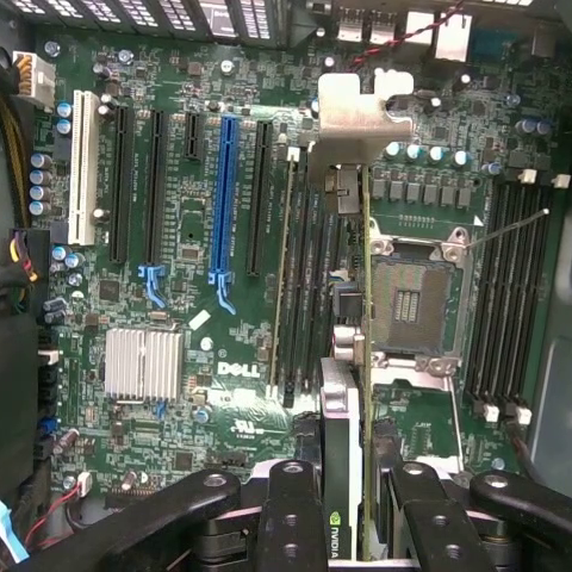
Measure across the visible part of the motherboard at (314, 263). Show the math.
Real span ≈ 30.5 cm
Endpoints: (52, 262), (553, 265)
Apparent span = √((553 - 52)² + (265 - 262)²) = 501 px
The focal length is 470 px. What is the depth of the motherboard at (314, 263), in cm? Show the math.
Distance from the camera = focal length · real span / apparent span = 470 · 30.5 / 501 = 28.6 cm
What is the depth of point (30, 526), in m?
0.277
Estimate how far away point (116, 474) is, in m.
0.299
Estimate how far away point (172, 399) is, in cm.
29.0
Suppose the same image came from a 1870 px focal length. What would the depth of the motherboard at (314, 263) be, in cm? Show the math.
Distance from the camera = focal length · real span / apparent span = 1870 · 30.5 / 501 = 113.8 cm
